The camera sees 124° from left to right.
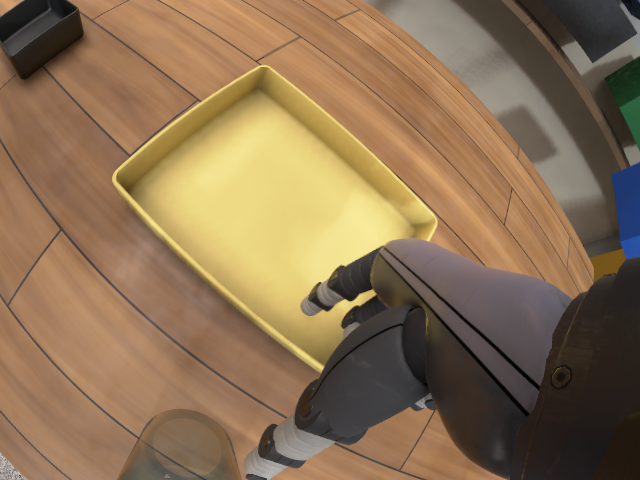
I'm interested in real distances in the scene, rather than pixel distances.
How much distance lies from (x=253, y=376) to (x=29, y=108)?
1.315 feet

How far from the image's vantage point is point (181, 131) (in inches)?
9.64

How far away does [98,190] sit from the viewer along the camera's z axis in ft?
0.744

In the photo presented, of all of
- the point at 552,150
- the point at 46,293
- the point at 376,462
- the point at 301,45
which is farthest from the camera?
the point at 552,150

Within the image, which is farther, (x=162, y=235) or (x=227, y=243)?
(x=227, y=243)

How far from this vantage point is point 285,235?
0.927 feet

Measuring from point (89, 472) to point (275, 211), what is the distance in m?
0.327

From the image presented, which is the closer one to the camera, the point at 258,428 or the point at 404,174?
the point at 258,428

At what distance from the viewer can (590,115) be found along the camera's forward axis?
47.39 inches

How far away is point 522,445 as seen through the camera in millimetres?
33

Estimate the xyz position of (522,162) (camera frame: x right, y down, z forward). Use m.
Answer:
(0.435, -0.167, 0.518)

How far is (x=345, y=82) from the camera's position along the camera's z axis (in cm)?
37.3

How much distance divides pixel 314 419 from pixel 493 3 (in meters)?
2.031

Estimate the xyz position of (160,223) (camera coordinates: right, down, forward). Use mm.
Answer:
(-144, -15, 241)

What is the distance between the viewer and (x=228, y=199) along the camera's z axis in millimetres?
270

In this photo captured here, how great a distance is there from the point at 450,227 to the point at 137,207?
0.363m

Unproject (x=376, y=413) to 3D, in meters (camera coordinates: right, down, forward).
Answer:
(0.016, 0.050, 0.074)

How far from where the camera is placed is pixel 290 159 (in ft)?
1.001

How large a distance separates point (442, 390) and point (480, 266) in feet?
0.121

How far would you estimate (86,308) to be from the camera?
7.87 inches

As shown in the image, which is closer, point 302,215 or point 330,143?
point 302,215

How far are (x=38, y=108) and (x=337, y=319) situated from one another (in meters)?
0.423

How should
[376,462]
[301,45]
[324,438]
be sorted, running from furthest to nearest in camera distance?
[301,45], [376,462], [324,438]
